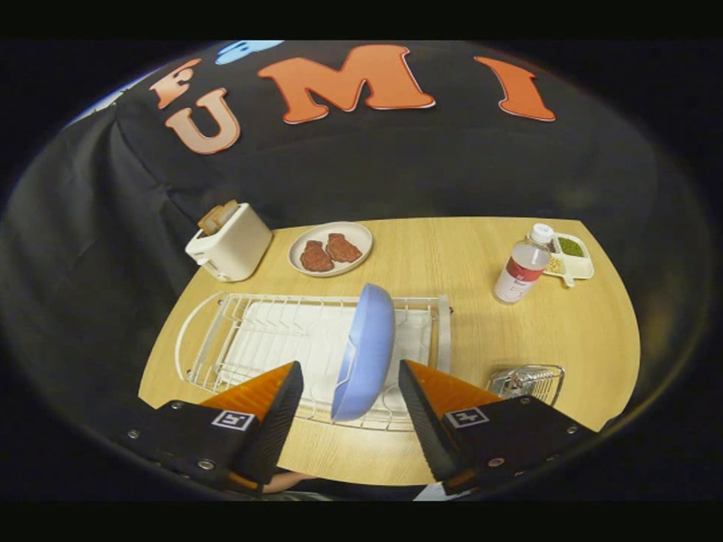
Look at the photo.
- Tell me if the white toaster at column 230, row 242 is beyond 60 centimetres from the camera.
- no
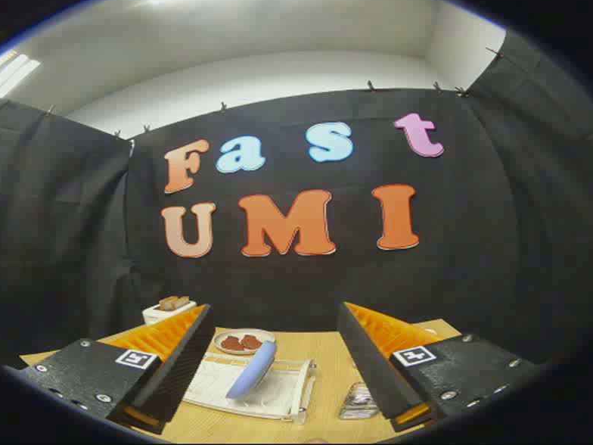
- Tell me if the white box at column 167, row 310 is beyond 100 centimetres from the camera.
- no
